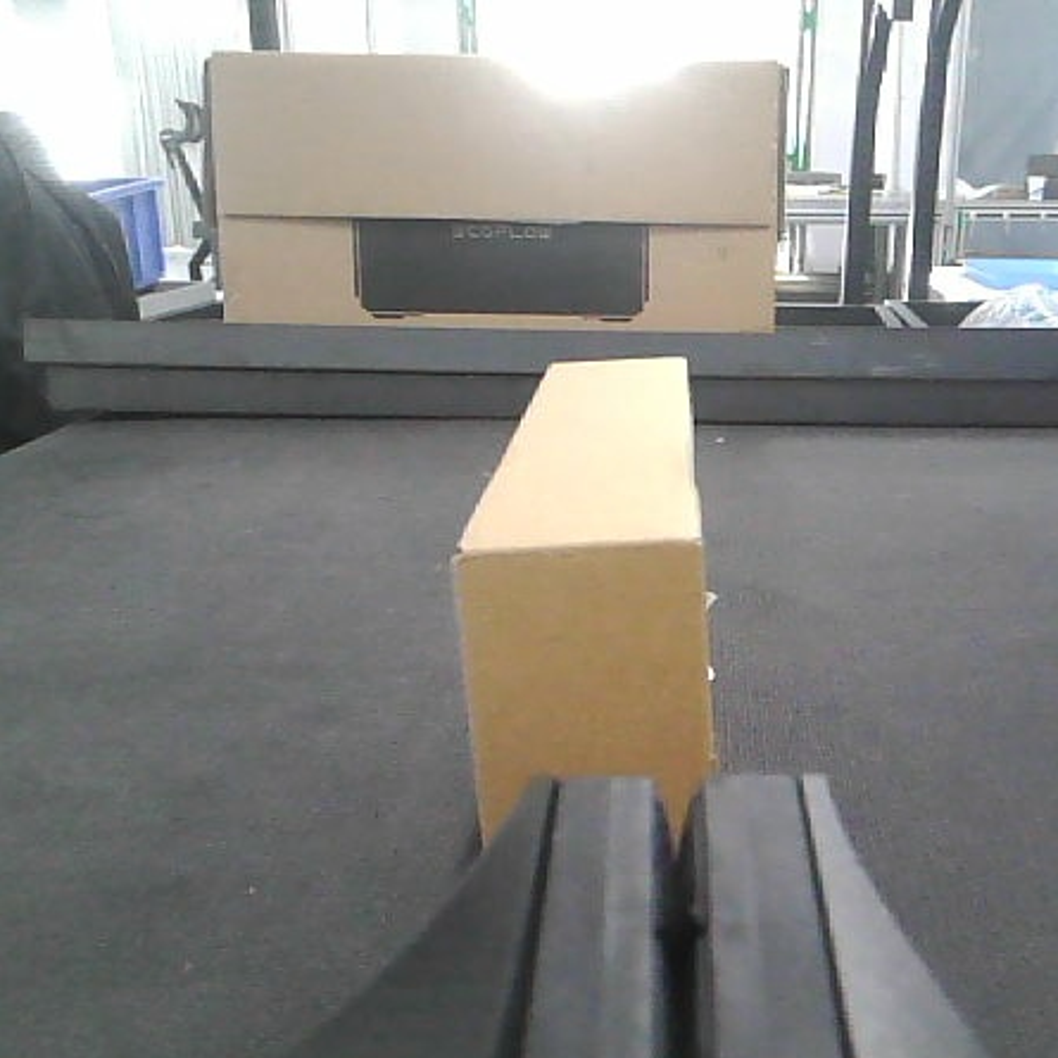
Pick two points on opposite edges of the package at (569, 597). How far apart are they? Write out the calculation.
Real size ≈ 6.6 cm
Edge pixels: (458, 606), (704, 588)
Apparent size = √((704 - 458)² + (606 - 588)²) = 247 px
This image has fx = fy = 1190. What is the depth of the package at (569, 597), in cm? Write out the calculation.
Distance from the camera = focal length · real size / apparent size = 1190 · 6.6 / 247 = 31.8 cm
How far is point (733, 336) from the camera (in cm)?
96.6
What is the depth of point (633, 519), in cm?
31.2
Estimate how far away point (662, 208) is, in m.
0.96
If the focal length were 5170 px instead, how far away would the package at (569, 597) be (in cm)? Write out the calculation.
Distance from the camera = focal length · real size / apparent size = 5170 · 6.6 / 247 = 138.1 cm
